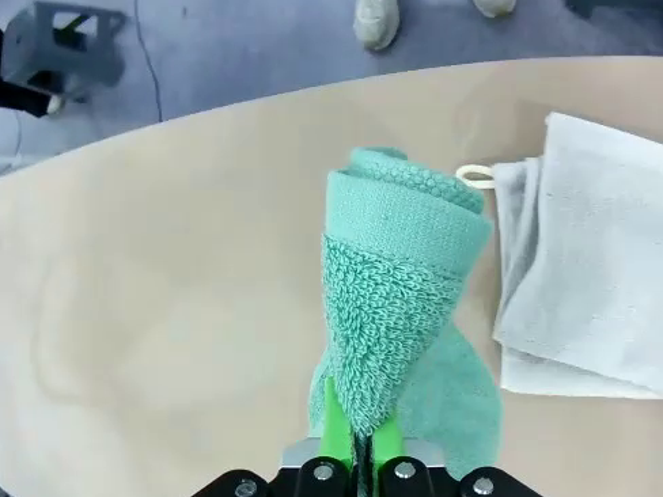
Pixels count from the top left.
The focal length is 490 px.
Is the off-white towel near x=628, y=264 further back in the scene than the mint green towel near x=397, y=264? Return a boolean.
True
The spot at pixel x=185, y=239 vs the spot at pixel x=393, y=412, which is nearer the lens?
The spot at pixel x=393, y=412
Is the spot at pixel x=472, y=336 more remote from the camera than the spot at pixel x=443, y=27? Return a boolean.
False
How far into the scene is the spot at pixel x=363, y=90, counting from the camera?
About 0.391 m
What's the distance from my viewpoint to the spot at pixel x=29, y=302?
About 0.628 m
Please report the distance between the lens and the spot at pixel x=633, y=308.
About 0.281 m
